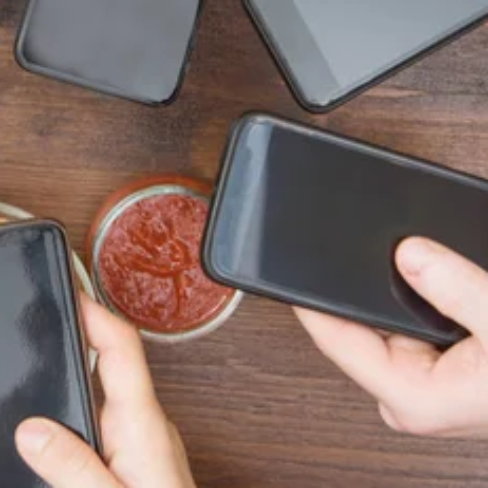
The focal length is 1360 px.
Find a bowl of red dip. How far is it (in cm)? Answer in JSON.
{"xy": [159, 260], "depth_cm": 66.9}
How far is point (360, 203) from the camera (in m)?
0.630
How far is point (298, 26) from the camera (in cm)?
63.7
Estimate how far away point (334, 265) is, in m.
0.626
